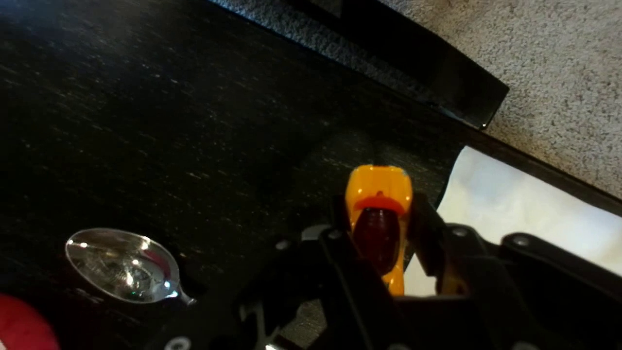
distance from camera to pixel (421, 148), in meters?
I'd say 0.235 meters.

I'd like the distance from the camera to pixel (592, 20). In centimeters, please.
Approximately 63.5 centimeters.

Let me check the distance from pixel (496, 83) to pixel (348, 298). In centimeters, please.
The distance is about 52.9 centimeters.

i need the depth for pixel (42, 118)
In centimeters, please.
Estimated at 24.0 centimeters.

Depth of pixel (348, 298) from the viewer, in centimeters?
Approximately 8.8 centimeters.

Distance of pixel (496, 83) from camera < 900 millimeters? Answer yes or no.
Yes.

